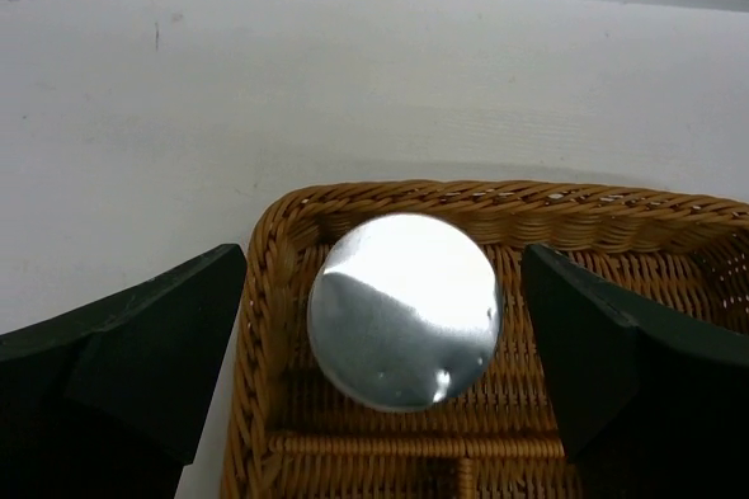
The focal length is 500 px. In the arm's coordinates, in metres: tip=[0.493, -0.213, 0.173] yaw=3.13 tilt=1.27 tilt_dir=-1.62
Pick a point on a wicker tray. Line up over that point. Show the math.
Wicker tray: pixel (712, 258)
Where the gripper would land: (381, 256)
Gap right in the image ≈ 0.214 m
Gap up in the image ≈ 0.038 m
Image right, in the arm's axes = (cos(yaw), sin(yaw)) = (cos(3.13), sin(3.13)) = (-1.000, 0.012)
Image up, in the arm's axes = (-sin(yaw), cos(yaw)) = (-0.012, -1.000)
Move = gap right × image right + gap up × image up = 0.214 × (-1.000, 0.012) + 0.038 × (-0.012, -1.000) = (-0.214, -0.035) m
New position = tip + move = (0.493, -0.213) + (-0.214, -0.035) = (0.279, -0.248) m
Distance to move = √((-0.214)² + (-0.035)²) = 0.217 m
Lined up to begin with (within 0.02 m)? 0.217 ≥ 0.02, so no
